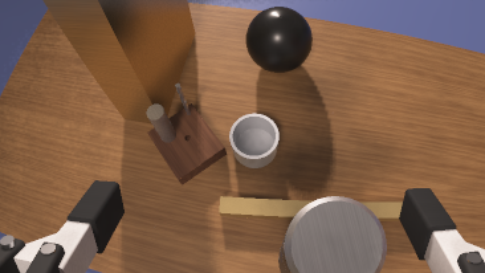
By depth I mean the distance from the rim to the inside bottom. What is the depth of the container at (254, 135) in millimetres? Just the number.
26
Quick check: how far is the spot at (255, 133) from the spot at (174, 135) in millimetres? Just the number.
83
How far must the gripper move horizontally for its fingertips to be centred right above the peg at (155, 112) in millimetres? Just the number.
151
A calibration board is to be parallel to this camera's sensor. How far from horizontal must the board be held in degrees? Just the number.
24
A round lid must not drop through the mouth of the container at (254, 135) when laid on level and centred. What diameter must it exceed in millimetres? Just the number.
41
